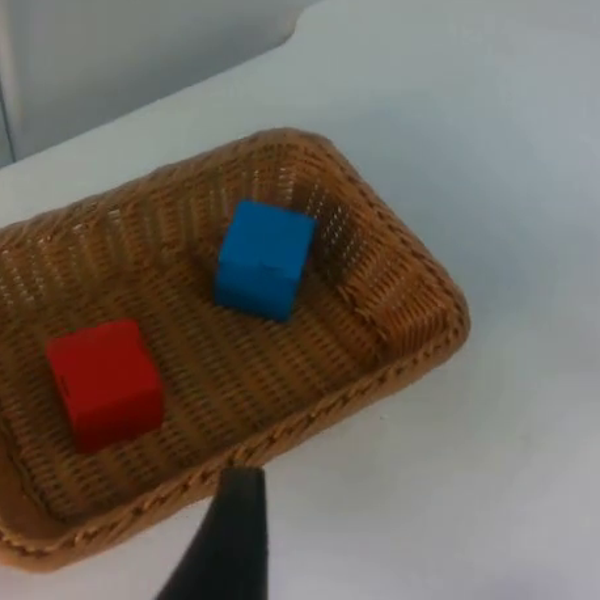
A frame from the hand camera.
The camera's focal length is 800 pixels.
vertically in the picture, does the basket near column 253, row 384 go down or up to reach the blue cube near column 267, row 239?
a) down b) up
=> b) up
quick one: does the basket near column 253, row 384 move right or left to get to the red cube near column 108, row 377?
a) right b) left
=> b) left
To bring the red cube near column 108, row 377 to the blue cube near column 267, row 239, is the motion to the right or to the left in the image?
a) right b) left
=> a) right
In this photo, would you say the blue cube near column 267, row 239 is down or up from the red cube near column 108, row 377?
a) up b) down
=> a) up
Looking at the gripper camera image, is the blue cube near column 267, row 239 wider than 7cm?
a) Yes b) No
=> b) No
